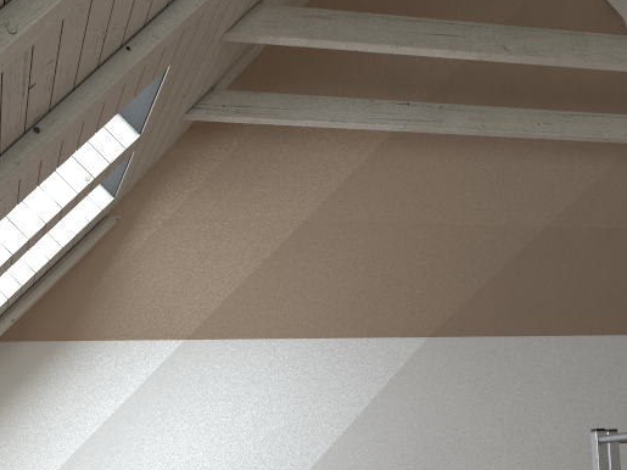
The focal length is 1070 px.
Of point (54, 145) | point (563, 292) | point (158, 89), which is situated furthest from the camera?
point (563, 292)

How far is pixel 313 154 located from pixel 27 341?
1243 mm

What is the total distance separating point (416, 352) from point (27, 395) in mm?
1546

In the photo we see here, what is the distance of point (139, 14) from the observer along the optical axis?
1.98 meters

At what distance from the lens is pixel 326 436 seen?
4159 millimetres

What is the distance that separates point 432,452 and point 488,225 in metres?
0.93

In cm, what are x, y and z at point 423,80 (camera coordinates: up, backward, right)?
(53, -394, 39)

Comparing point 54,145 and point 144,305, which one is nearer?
point 54,145

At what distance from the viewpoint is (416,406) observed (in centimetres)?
430

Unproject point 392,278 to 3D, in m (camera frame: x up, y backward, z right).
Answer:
(-0.17, -4.23, 0.31)

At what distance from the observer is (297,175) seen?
395 centimetres

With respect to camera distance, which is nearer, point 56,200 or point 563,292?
point 56,200

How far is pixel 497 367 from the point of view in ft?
14.6

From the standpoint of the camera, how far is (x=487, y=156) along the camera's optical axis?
13.5 ft

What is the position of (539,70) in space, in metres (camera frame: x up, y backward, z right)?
(0.59, -4.05, 0.83)

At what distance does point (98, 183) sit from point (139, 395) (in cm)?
115

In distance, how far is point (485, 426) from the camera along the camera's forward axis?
436 centimetres

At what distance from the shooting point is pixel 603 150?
14.0 feet

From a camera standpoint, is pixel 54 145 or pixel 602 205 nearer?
pixel 54 145

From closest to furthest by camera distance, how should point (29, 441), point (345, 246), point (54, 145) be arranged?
point (54, 145), point (29, 441), point (345, 246)

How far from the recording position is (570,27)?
13.2 feet

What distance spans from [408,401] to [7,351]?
1.57 meters

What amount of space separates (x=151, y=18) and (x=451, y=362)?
103 inches
